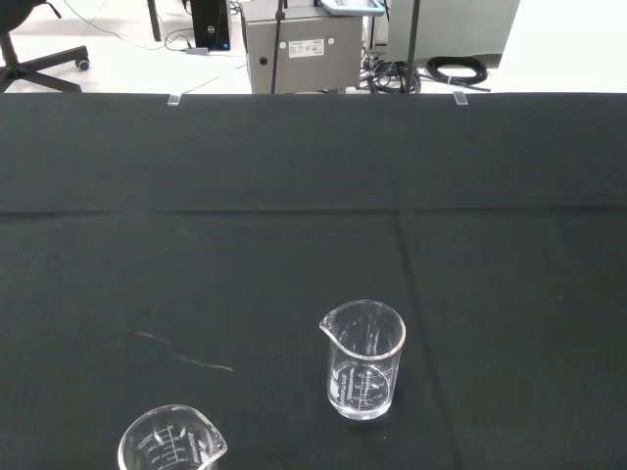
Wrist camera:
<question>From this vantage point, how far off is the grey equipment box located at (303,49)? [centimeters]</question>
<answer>232 cm</answer>
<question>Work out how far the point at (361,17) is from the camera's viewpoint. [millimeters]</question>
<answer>2279 mm</answer>
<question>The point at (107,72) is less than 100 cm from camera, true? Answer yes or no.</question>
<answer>no</answer>
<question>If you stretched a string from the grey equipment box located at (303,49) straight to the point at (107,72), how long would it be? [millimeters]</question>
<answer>980 mm</answer>
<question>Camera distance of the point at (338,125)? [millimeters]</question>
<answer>990 mm</answer>
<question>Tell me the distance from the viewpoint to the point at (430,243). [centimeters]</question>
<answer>77 cm</answer>
